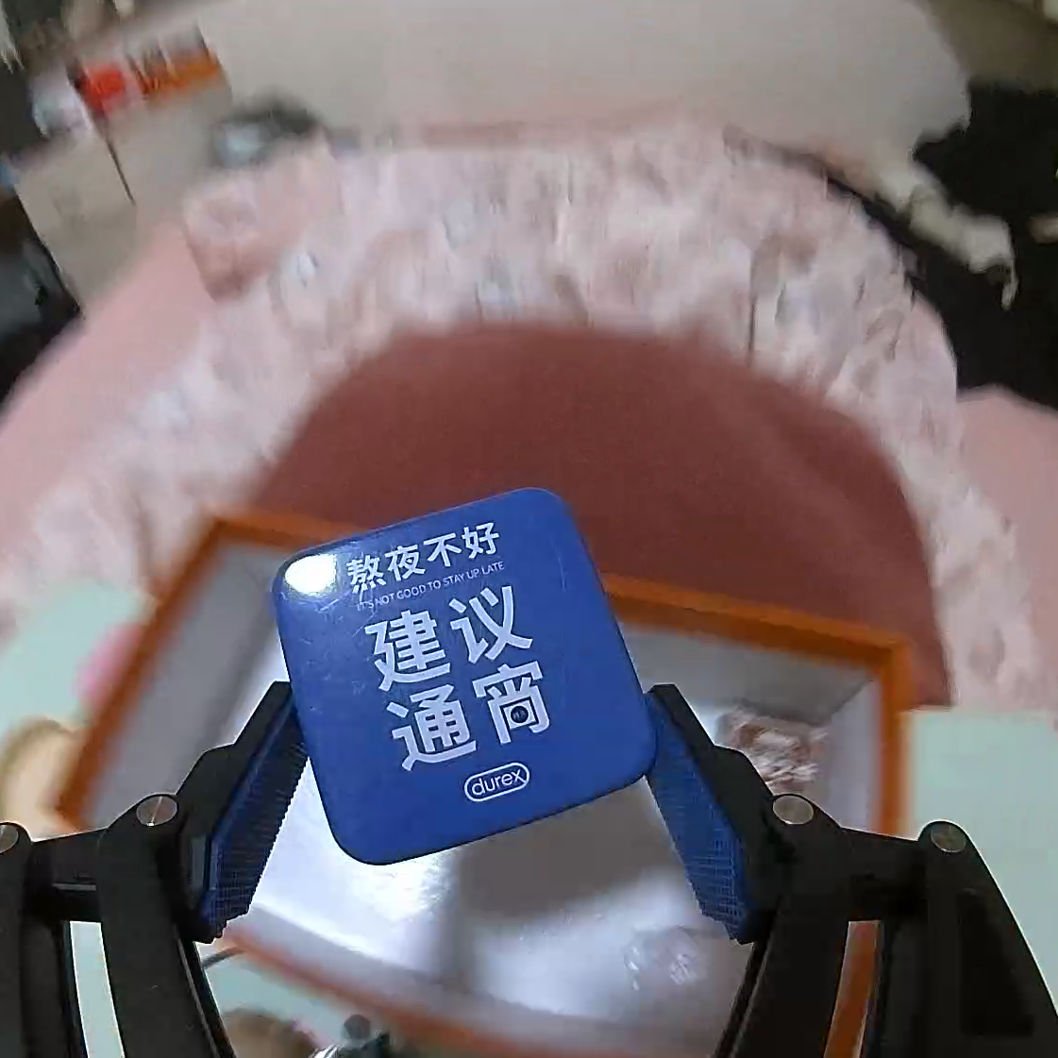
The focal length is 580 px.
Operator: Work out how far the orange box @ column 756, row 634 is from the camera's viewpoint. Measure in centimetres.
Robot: 17.6
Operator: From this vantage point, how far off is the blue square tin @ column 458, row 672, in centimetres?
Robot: 8.6
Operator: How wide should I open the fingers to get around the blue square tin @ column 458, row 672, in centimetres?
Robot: 5.2
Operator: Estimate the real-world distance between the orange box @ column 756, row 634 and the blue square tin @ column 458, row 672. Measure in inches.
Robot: 5.2
